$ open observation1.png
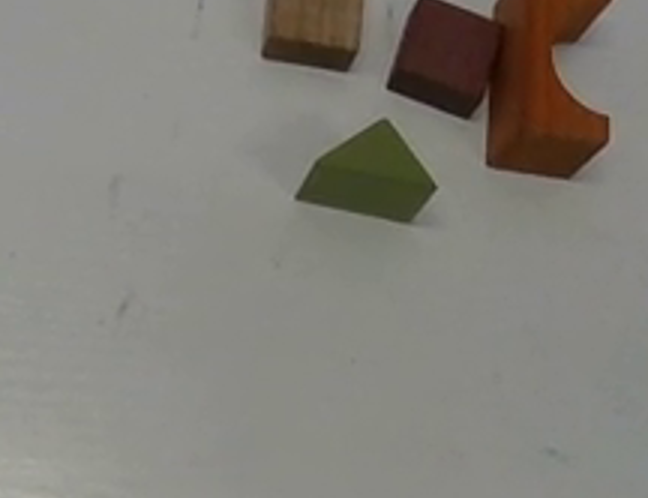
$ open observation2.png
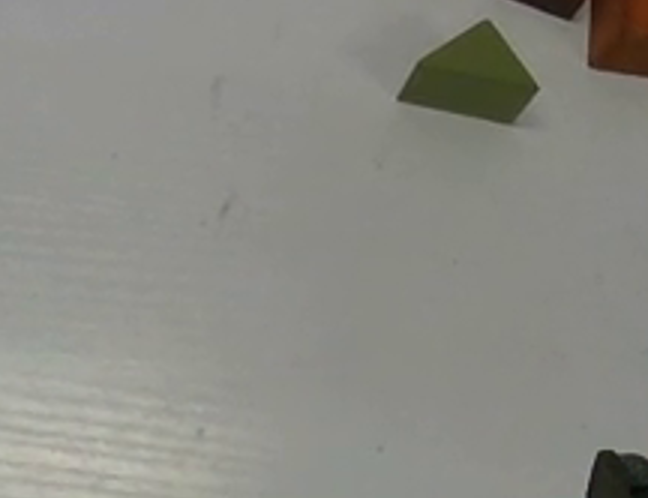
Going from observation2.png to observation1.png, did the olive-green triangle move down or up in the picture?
down
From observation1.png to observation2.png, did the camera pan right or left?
left
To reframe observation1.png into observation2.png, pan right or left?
left
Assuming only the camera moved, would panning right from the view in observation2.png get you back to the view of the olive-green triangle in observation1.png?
yes
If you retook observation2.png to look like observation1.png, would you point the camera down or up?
up
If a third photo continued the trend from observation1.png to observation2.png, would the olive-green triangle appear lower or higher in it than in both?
higher
